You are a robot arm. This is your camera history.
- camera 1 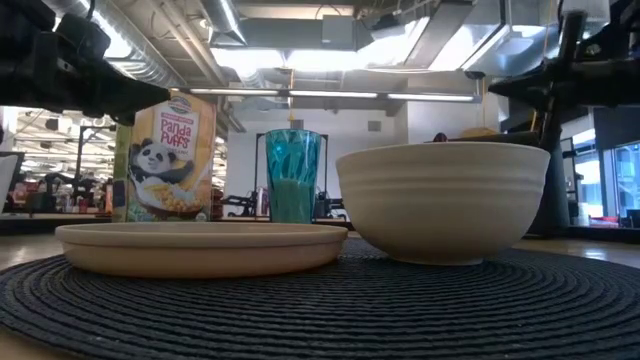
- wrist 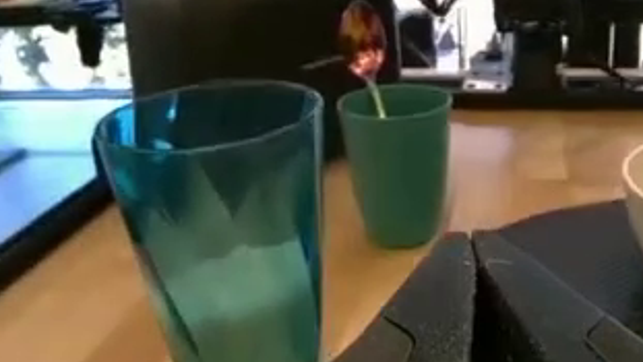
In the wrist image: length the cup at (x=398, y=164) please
5 inches.

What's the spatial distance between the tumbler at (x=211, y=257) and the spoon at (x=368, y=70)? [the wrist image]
10 inches.

